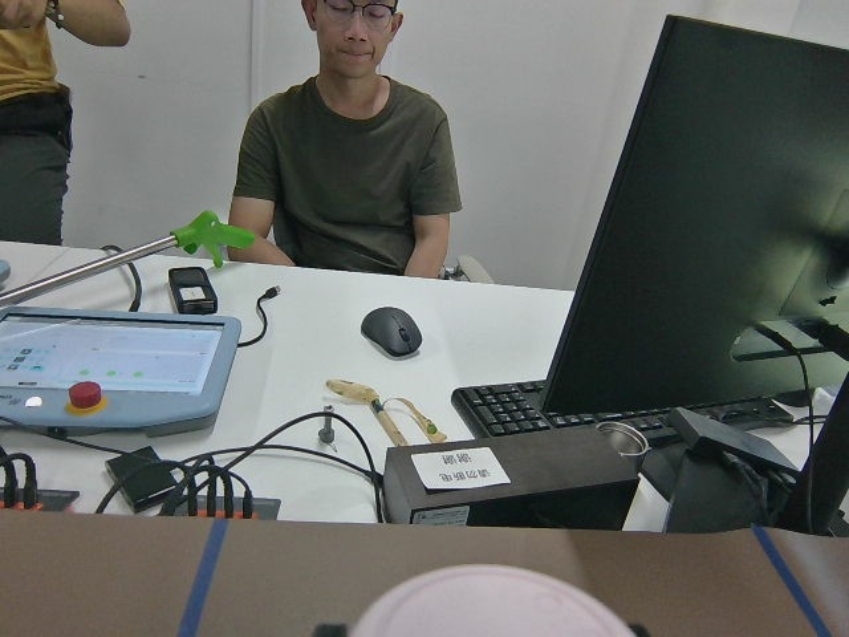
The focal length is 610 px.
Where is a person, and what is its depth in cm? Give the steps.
Pixel: (348, 171)
Opposite edges: (247, 125), (452, 142)
Span in pixels = √((452 - 247)² + (142 - 125)²) = 206 px
Physical span ≈ 43.9 cm
Distance = focal length × physical span / span in pixels = 610 × 43.9 / 206 = 130.0 cm
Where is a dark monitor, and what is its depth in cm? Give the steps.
Pixel: (715, 224)
Opposite edges: (663, 407), (784, 39)
Span in pixels = √((784 - 663)² + (407 - 39)²) = 387 px
Physical span ≈ 31.1 cm
Distance = focal length × physical span / span in pixels = 610 × 31.1 / 387 = 49.0 cm
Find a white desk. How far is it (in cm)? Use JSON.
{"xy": [305, 398], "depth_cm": 73.3}
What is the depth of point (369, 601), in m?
0.376
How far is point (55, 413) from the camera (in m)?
0.601
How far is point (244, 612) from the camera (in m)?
0.359
